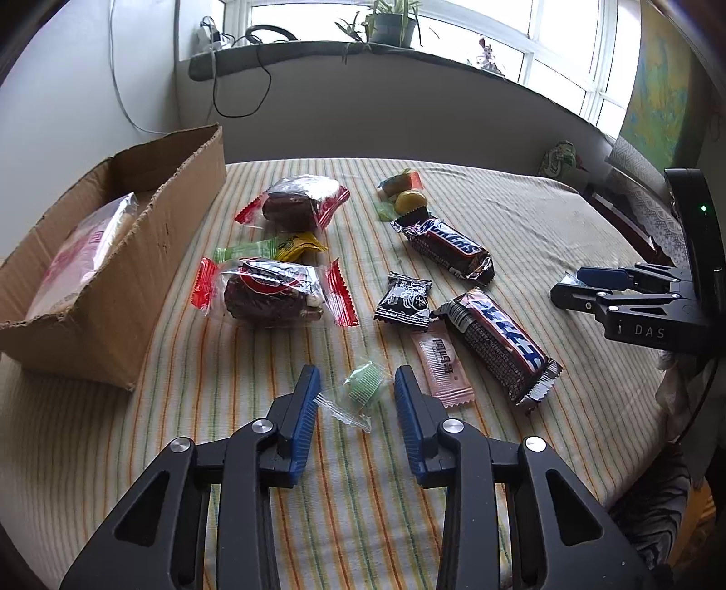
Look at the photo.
Seen from the camera, point 443,282 lies at a depth of 18.0 cm.
Between point 227,157 and point 443,282, the distance is 67.0 cm.
Point 227,157 sits 59.1 cm from the camera.
The distance from the camera to point 276,299 comes out to 12.5 cm.
